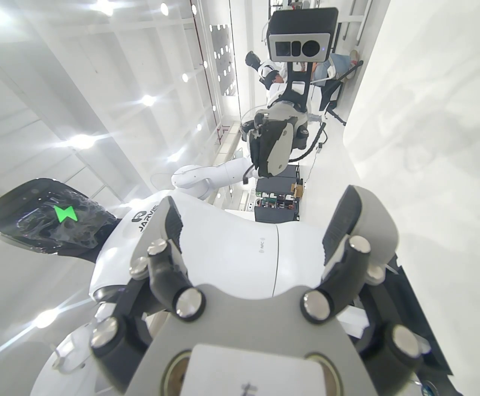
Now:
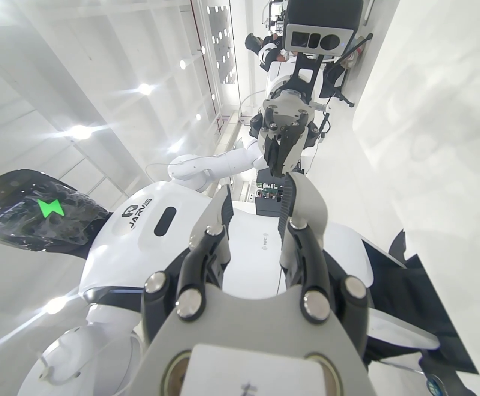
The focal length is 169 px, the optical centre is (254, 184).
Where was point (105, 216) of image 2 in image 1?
[113, 221]
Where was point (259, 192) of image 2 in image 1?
[258, 201]
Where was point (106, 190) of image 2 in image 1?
[105, 198]
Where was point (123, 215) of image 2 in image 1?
[132, 220]
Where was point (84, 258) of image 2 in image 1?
[92, 260]
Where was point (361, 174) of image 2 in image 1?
[357, 184]
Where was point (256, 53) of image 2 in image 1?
[256, 69]
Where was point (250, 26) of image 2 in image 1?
[250, 43]
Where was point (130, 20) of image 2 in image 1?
[136, 37]
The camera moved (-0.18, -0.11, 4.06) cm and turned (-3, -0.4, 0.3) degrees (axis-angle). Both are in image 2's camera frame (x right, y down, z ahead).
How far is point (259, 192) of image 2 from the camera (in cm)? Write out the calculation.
Same point in image 1: (258, 201)
Lens distortion: small
Without the rotation = (258, 201) rotated by (3, 0.4, -0.3) degrees = (259, 192)
Disparity in x = 259 - 259 = 0 px, too small to triangulate
Depth ~ 530.9 cm
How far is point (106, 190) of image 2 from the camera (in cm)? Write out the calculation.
Same point in image 1: (105, 198)
Lens distortion: small
Without the rotation = (105, 198) rotated by (3, 0.4, -0.3) degrees = (108, 190)
Disparity in x = 108 - 106 = 2 px, too small to triangulate
Depth ~ 384.9 cm
